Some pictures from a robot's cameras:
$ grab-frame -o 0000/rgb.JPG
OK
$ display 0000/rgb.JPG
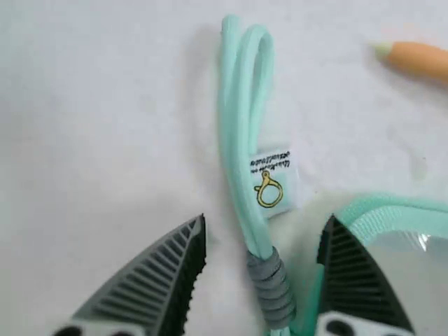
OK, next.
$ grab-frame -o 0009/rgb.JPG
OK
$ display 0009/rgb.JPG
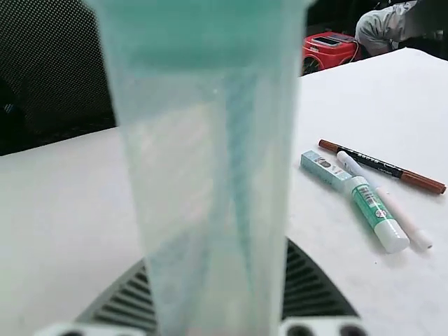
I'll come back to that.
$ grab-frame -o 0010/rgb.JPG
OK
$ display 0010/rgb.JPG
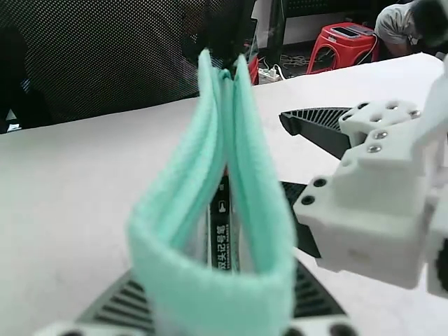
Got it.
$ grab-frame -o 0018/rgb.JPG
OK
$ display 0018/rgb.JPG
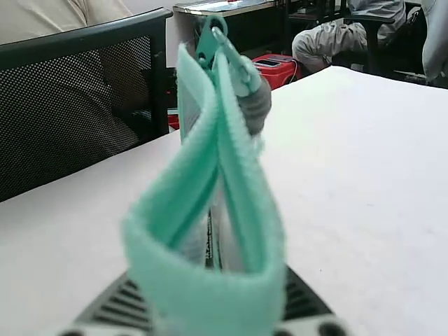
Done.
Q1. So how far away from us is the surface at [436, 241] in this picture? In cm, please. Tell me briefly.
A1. 30.7 cm, roughly.

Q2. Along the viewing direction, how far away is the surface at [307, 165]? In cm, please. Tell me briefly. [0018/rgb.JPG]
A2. About 44.0 cm.

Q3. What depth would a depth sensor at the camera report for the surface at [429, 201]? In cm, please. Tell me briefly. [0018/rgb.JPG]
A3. Its depth is about 35.6 cm.

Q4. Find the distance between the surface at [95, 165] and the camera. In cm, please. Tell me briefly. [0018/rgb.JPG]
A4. About 46.0 cm from the camera.

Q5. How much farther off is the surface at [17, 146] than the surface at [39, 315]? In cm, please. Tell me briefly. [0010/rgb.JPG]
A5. The surface at [17, 146] is 16.4 cm farther back.

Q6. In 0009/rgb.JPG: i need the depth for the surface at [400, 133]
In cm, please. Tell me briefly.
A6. Roughly 41.6 cm.

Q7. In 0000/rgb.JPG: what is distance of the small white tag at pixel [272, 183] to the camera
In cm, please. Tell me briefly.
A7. 14.7 cm or so.

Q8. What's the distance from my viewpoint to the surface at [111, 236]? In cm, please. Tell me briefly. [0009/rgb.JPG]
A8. Around 27.4 cm.

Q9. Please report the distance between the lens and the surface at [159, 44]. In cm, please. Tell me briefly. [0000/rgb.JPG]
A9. Roughly 13.9 cm from the viewpoint.

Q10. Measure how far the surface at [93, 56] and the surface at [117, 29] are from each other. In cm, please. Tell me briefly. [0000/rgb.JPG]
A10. It's about 1.6 cm.

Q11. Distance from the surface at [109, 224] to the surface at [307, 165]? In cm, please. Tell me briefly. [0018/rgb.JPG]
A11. 26.7 cm or so.

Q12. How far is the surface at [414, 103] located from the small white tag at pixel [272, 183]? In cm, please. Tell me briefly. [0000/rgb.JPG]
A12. Roughly 6.9 cm.

